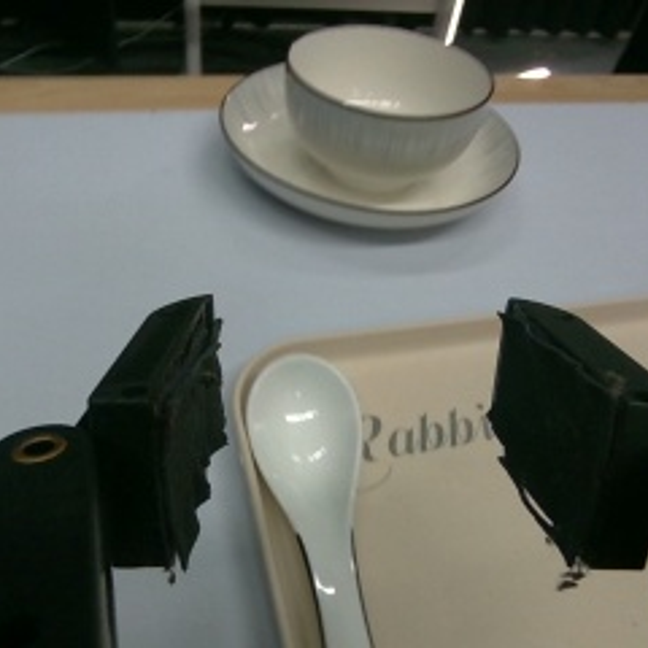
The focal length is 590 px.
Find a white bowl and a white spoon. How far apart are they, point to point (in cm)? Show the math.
White bowl: at (387, 87), depth ≈ 36.3 cm
White spoon: at (303, 411), depth ≈ 22.9 cm
Offset in the image plane ≈ 18.8 cm
Depth offset = 36.3 - 22.9 = 13.4 cm
Total distance = sqrt(offset in the image plane^2 + depth offset^2) = sqrt(18.8^2 + 13.4^2) = 23.1 cm
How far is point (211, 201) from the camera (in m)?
0.337
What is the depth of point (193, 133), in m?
0.387
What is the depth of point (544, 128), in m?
0.446
